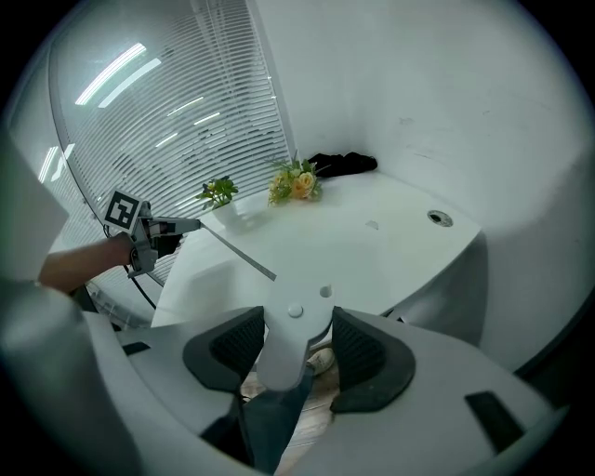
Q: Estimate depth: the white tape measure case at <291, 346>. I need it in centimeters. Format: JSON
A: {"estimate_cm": 7.6}
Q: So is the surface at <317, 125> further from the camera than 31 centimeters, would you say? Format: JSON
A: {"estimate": true}
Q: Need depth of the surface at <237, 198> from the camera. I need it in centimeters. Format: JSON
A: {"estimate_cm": 59.7}
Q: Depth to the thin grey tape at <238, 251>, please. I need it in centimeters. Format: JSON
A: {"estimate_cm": 31.1}
